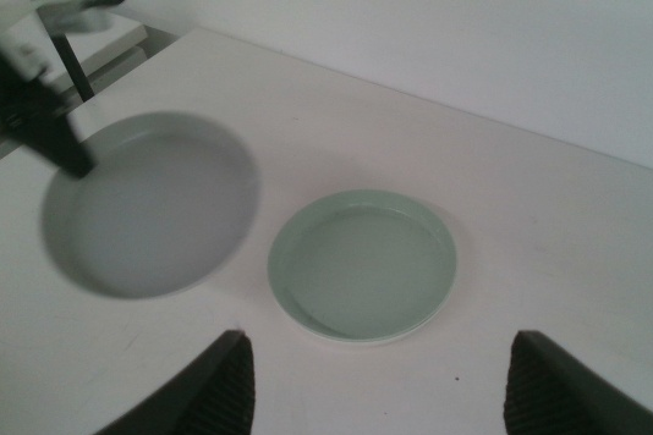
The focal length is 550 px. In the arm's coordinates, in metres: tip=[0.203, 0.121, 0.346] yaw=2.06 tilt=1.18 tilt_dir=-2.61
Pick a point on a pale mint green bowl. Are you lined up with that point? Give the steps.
Pale mint green bowl: at (361, 260)
Where the gripper would land if lowered straight down: below the image
Error right in the image ~ -0.028 m
Error up in the image ~ 0.316 m
Image right, in the arm's axes = (cos(yaw), sin(yaw)) = (cos(2.06), sin(2.06)) = (-0.470, 0.883)
Image up, in the arm's axes = (-sin(yaw), cos(yaw)) = (-0.883, -0.470)
Move = error right * image right + error up * image up = -0.028 * (-0.470, 0.883) + 0.316 * (-0.883, -0.470) = (-0.266, -0.173) m
New position = tip + move = (0.203, 0.121) + (-0.266, -0.173) = (-0.063, -0.052) m
Distance to move = sqrt((-0.266)**2 + (-0.173)**2) = 0.317 m
Lined up (within 0.02 m)? 0.317 >= 0.02, so no
